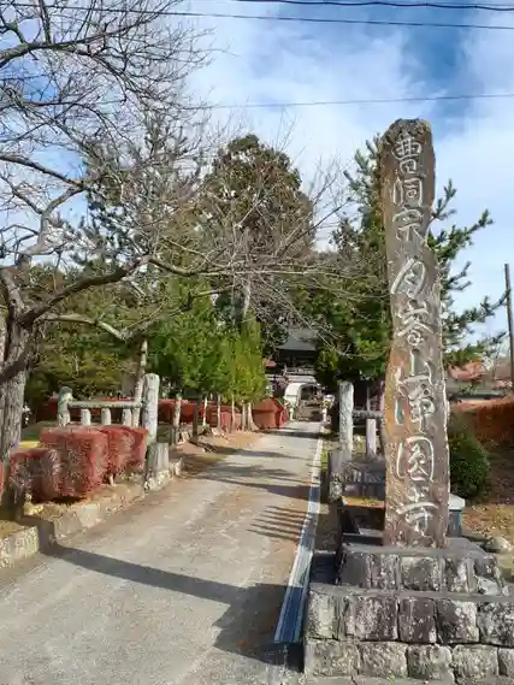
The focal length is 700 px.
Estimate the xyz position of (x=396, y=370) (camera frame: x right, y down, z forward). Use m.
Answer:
(0.99, 0.20, 4.99)

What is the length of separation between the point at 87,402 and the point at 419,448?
8624 millimetres

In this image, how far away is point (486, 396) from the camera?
45.6 meters

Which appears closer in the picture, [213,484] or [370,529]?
[370,529]

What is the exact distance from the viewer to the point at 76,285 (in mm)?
8744

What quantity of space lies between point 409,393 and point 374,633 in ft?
5.28

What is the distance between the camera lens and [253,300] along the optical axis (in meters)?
10.2

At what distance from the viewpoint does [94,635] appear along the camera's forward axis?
511 cm

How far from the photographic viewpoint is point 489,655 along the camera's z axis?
13.9 feet

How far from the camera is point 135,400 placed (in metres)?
14.3

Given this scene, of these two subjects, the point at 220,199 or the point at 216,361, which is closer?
the point at 220,199

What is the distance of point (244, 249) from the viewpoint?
915 centimetres

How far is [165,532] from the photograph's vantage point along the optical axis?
8.98 metres

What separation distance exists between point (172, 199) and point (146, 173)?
1.46ft

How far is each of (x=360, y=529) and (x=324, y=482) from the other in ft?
28.9

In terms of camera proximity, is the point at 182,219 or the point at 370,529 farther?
the point at 182,219

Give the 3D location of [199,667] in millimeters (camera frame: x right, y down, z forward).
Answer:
(-380, 2136, 4555)

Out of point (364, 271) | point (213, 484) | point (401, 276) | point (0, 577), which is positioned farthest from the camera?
point (213, 484)

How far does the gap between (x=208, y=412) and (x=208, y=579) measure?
80.1ft

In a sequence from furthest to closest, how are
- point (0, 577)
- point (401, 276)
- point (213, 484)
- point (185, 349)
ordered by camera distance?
1. point (185, 349)
2. point (213, 484)
3. point (0, 577)
4. point (401, 276)

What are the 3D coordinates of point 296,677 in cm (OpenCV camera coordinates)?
(25, 209, 435)

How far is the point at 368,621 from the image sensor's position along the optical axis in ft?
14.2

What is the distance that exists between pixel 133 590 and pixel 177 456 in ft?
35.2
